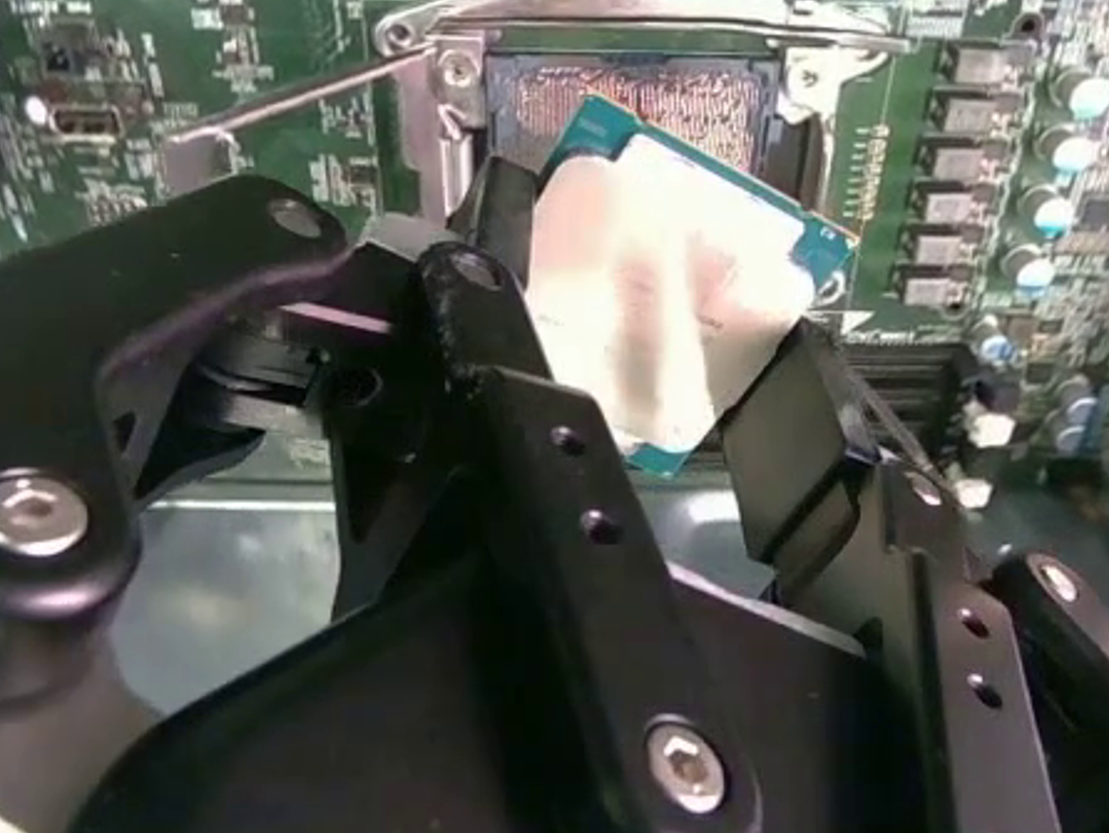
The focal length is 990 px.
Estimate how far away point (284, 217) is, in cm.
10.5
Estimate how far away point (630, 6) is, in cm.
19.4
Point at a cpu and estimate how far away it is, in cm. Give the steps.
Location: (675, 309)
Opposite edges: (533, 225), (764, 362)
Size in pixels = sqrt((764 - 533)^2 + (362 - 225)^2) = 269 px
Actual size ≈ 4.0 cm
Distance from the camera = focal length * actual size / size in pixels = 990 * 4.0 / 269 = 14.7 cm
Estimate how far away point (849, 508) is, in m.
0.120
